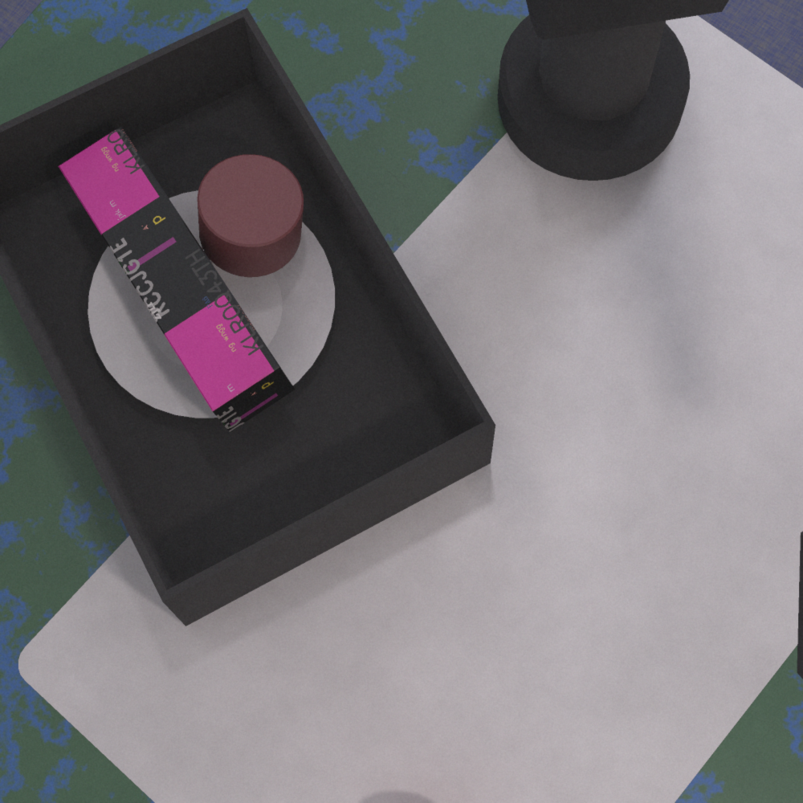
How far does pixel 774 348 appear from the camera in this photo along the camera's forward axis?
876 millimetres

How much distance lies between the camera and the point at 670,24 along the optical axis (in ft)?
3.11

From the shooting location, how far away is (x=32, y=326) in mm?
809

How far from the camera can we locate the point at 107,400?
871 millimetres

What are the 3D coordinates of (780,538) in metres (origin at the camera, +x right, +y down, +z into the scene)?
(0.218, 0.079, 0.839)

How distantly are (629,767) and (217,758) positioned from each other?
0.748 feet

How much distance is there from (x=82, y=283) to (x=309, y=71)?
203 mm

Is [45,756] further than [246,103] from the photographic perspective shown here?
No

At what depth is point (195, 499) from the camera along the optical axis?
850mm

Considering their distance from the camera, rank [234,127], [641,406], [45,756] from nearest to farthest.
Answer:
[45,756]
[641,406]
[234,127]

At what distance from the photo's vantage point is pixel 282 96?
2.890ft

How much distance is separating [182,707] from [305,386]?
200 millimetres

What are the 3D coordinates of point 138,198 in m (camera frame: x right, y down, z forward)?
(-0.154, -0.119, 0.851)

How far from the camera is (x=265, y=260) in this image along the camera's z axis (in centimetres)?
84.7

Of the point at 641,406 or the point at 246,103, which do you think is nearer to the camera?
the point at 641,406

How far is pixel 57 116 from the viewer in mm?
863

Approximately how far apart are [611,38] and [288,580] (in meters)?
0.35
